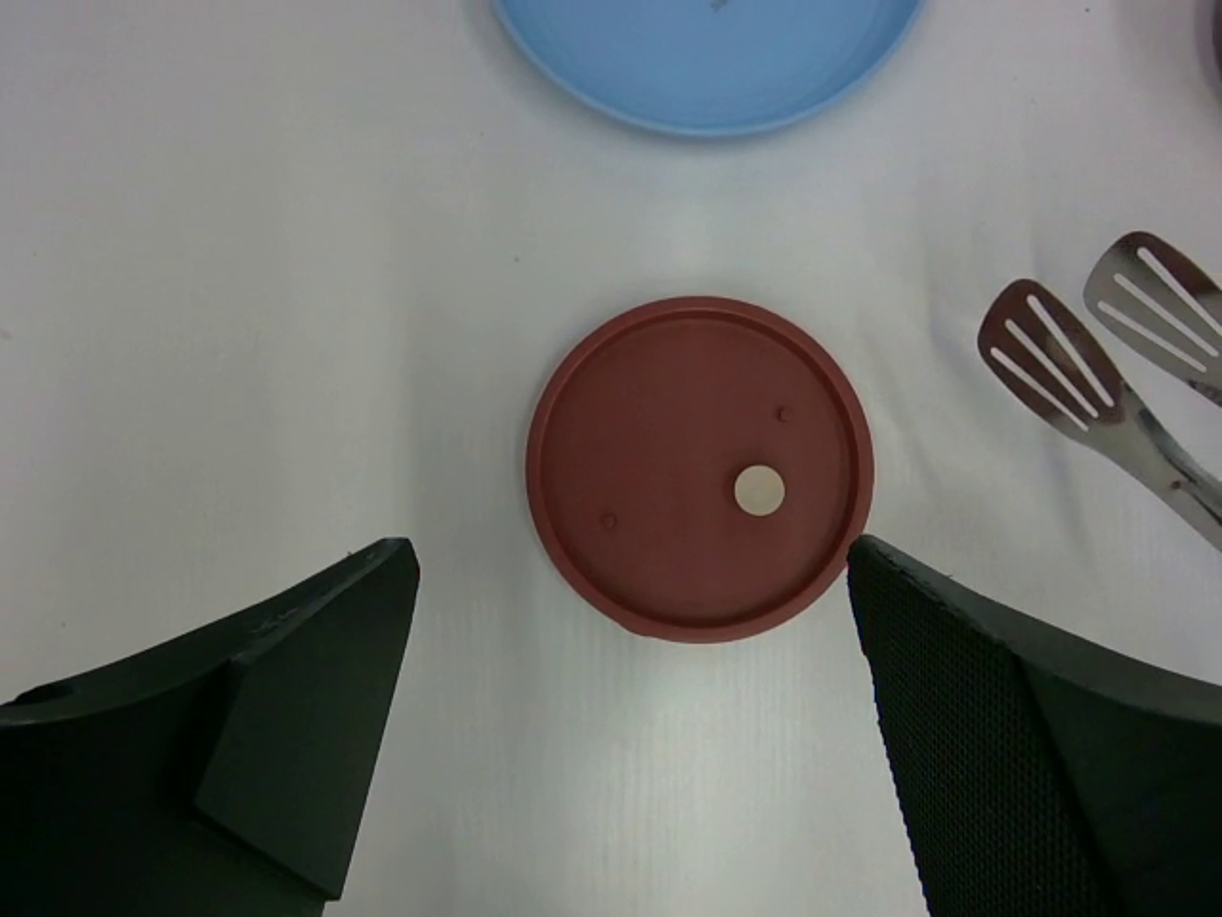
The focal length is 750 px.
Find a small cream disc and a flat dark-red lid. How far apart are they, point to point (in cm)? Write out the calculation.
Small cream disc: at (760, 491), depth ≈ 31.1 cm
Flat dark-red lid: at (699, 465), depth ≈ 31.9 cm
Offset in the image plane ≈ 2.7 cm
Depth offset = 31.9 - 31.1 = 0.8 cm
Distance = √(offset in the image plane² + depth offset²) = √(2.7² + 0.8²) = 2.8 cm
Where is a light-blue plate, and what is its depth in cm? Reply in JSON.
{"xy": [707, 58], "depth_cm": 33.1}
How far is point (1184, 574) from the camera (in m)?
0.321
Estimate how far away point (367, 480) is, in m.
0.320
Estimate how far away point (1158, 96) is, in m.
0.336
